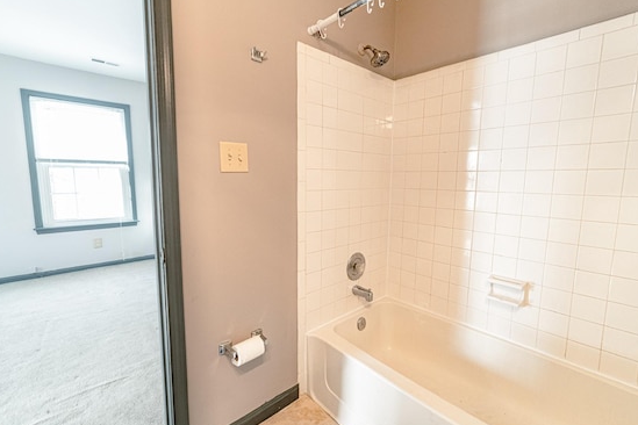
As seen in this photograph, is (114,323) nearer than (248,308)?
No

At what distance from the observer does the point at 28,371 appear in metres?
1.77

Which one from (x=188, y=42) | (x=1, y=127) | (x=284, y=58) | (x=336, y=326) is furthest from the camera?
(x=1, y=127)

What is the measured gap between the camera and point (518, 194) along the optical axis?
1.39m

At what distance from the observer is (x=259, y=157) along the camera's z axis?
1.26 metres

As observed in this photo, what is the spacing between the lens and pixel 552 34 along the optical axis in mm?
1251

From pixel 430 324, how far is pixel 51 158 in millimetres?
4507

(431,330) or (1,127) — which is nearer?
(431,330)

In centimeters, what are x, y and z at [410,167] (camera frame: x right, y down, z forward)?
(61, -30, 181)

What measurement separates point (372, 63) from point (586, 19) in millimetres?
945

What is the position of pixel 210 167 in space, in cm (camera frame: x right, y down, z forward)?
(-45, -19, 113)

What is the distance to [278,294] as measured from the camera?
4.66ft

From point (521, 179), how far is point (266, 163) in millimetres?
1286

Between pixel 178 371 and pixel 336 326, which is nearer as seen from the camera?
pixel 178 371

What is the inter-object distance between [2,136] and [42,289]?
1.75 metres

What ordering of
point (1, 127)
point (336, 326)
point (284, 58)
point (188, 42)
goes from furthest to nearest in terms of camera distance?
point (1, 127) → point (336, 326) → point (284, 58) → point (188, 42)

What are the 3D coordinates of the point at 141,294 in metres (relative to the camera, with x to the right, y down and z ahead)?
(-1.93, 0.88, 2.96)

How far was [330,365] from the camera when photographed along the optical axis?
1.45m

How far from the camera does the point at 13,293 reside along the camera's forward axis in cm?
290

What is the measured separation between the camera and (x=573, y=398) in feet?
4.21

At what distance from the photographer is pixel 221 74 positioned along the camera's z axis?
3.65 ft

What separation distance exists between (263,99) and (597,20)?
1483mm

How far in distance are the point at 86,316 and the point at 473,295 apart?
316cm
